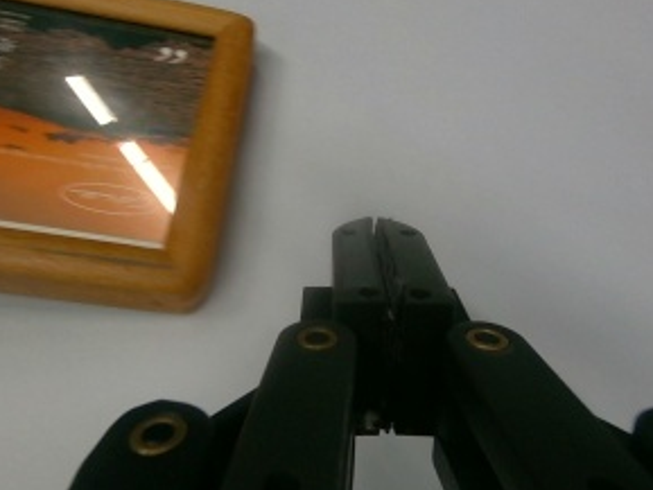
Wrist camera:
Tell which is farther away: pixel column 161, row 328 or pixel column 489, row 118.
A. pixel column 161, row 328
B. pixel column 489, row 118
B
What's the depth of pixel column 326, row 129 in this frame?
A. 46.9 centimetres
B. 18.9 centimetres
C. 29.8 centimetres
B
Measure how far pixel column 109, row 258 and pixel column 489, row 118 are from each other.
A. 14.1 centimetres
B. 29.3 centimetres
A
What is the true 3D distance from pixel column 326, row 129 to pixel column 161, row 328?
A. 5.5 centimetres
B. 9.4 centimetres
B
